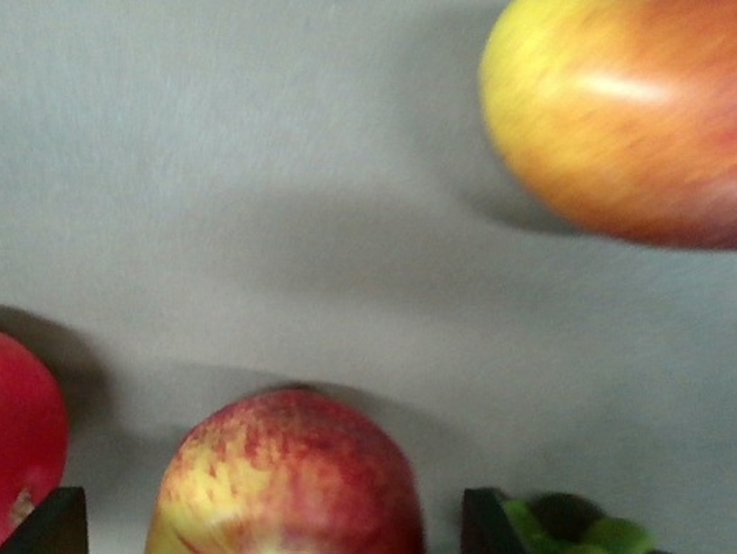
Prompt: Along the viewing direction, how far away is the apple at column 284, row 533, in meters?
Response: It's about 0.130 meters away.

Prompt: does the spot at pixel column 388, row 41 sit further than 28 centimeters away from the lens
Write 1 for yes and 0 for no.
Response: 0

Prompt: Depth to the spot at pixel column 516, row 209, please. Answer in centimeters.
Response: 18.5 centimeters.

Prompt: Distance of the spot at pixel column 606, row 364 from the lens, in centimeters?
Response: About 19.2 centimeters.

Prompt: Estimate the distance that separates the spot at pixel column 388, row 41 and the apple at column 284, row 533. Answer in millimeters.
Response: My estimate is 129 millimeters.

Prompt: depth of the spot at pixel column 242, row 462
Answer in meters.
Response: I'd estimate 0.137 meters.

